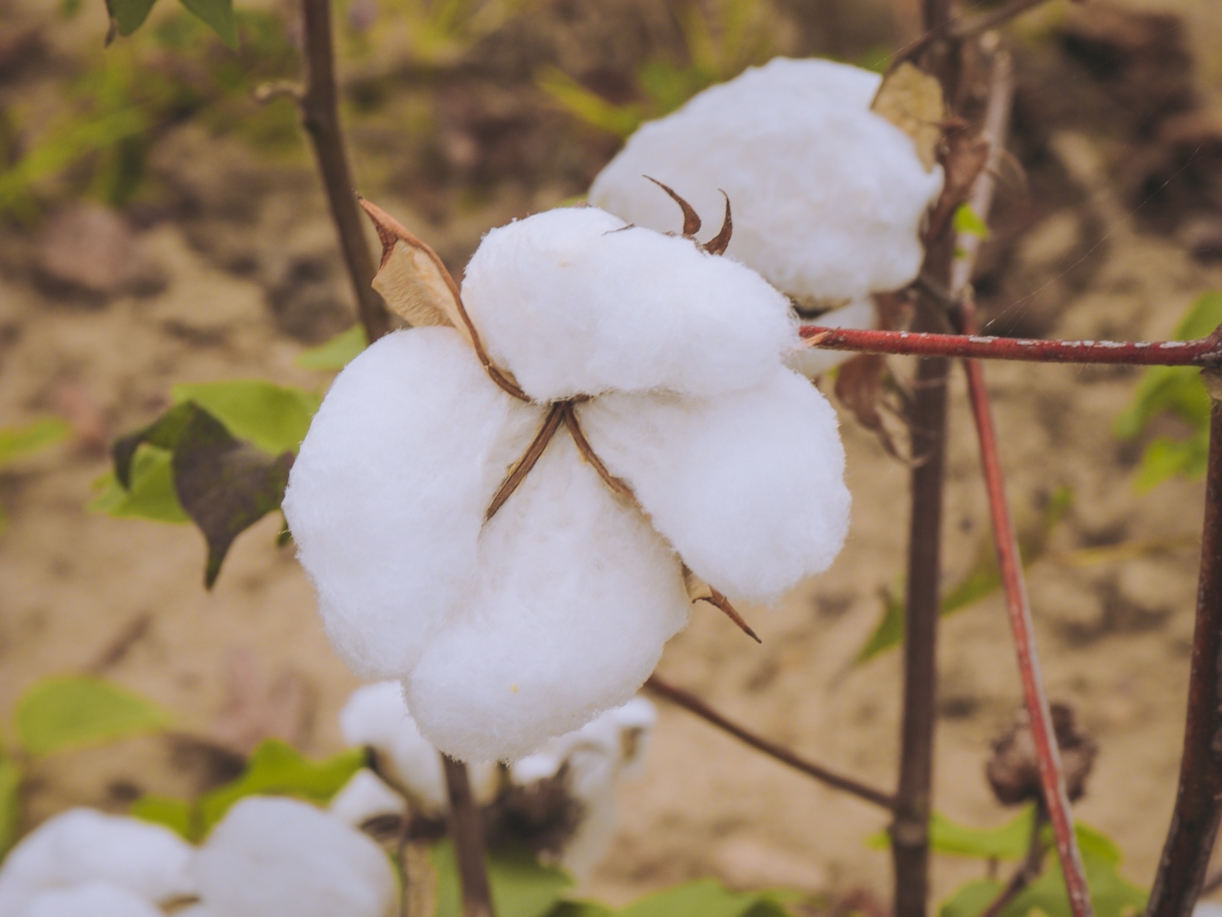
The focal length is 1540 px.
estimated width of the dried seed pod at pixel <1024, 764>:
0.9 inches
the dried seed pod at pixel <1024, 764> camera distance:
12.3 inches
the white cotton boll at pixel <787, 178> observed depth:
9.4 inches
